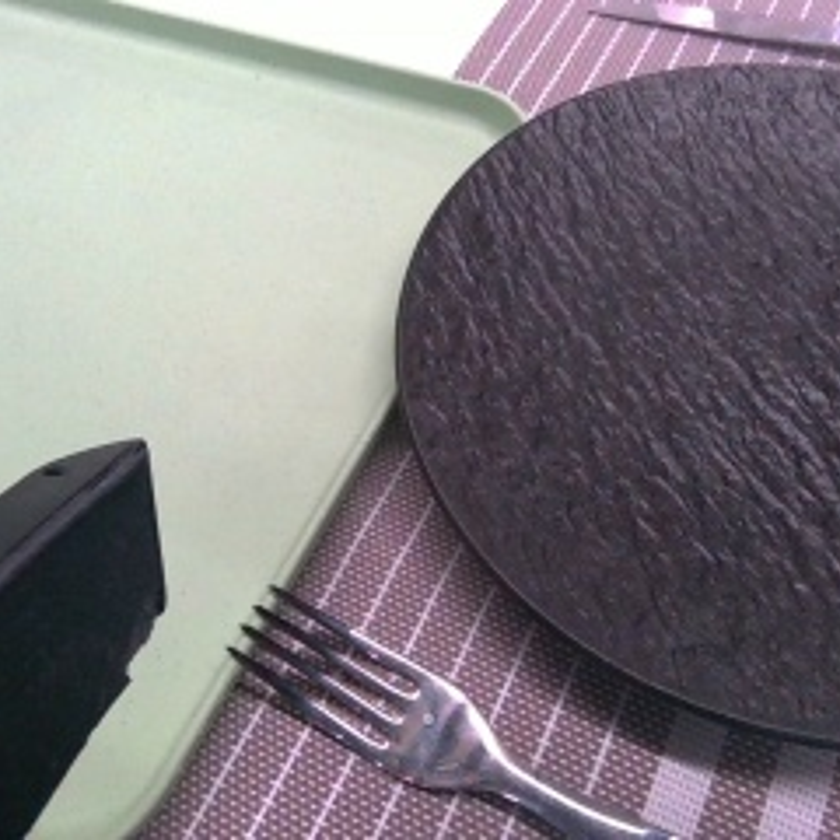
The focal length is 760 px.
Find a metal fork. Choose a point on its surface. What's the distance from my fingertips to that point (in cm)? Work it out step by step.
Where the fingertips would meet: pixel (517, 463), depth: about 11.2 cm
Metal fork: pixel (425, 740), depth: about 17.5 cm
Forward = object depth - fingertip depth = 17.5 - 11.2 = 6.3 cm
Right of the fingertips: about -1.6 cm
Down from the fingertips: about 6.7 cm
Distance = sqrt(forward^2 + right^2 + down^2) = sqrt(6.3^2 + (-1.6)^2 + 6.7^2) = 9.3 cm
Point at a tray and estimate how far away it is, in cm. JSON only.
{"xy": [75, 204], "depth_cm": 27.1}
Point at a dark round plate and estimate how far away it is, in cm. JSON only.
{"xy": [771, 274], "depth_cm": 21.7}
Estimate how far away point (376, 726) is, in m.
0.18
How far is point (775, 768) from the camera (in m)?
0.17
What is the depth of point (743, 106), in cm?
24.4
